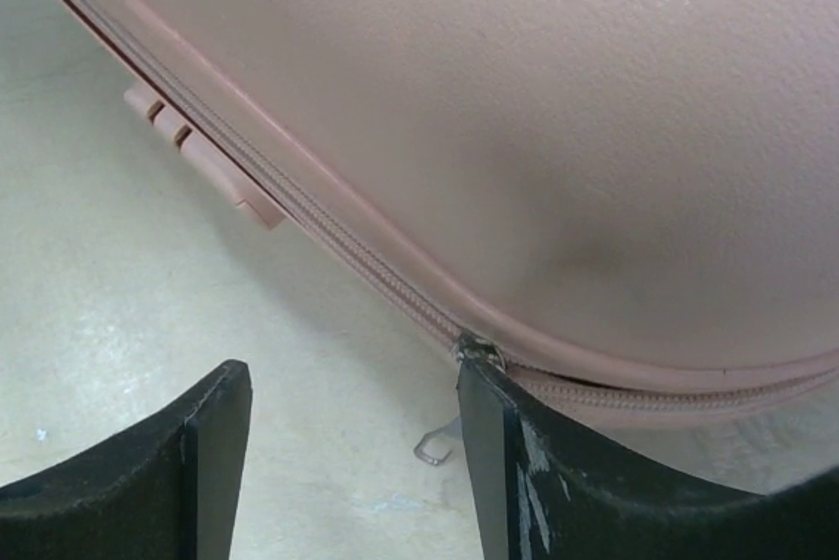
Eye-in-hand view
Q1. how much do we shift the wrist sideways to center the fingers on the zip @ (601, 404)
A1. 59 millimeters to the right

